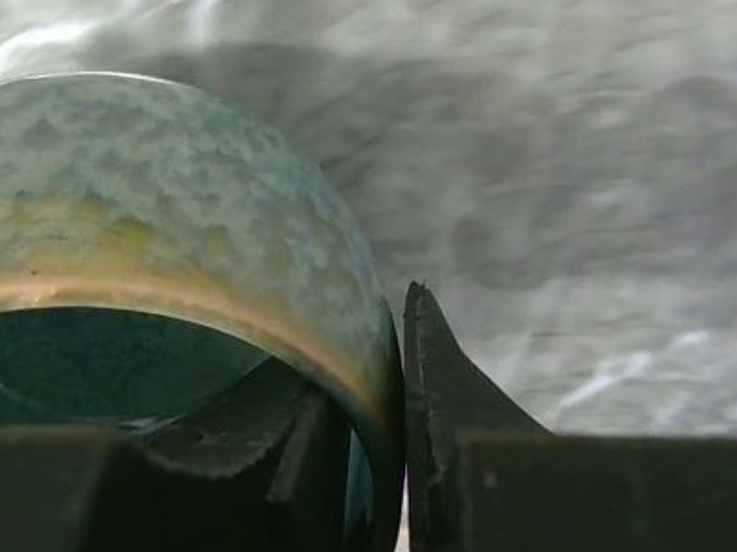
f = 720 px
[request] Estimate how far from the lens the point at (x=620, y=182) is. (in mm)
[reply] 158 millimetres
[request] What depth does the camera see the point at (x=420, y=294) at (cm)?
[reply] 13.7 centimetres
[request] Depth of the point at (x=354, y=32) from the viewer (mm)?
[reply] 150 millimetres
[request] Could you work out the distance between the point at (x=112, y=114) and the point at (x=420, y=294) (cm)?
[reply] 6.3 centimetres
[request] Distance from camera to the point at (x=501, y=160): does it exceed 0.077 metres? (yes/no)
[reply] yes
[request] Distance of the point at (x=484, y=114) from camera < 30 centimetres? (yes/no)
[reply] yes
